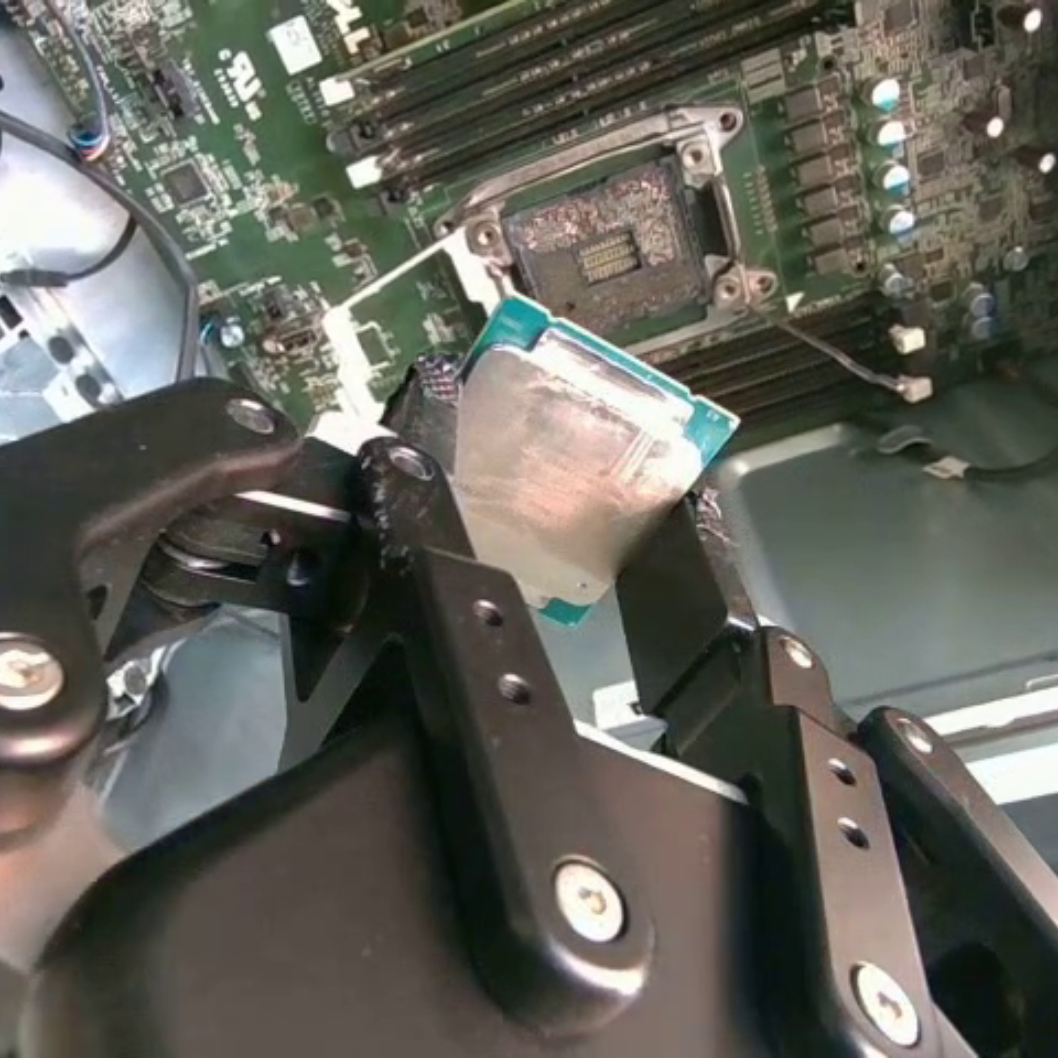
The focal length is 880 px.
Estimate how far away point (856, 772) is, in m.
0.094
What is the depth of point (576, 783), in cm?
7.2
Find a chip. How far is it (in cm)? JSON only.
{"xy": [607, 254], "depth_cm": 29.2}
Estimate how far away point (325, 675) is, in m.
0.103
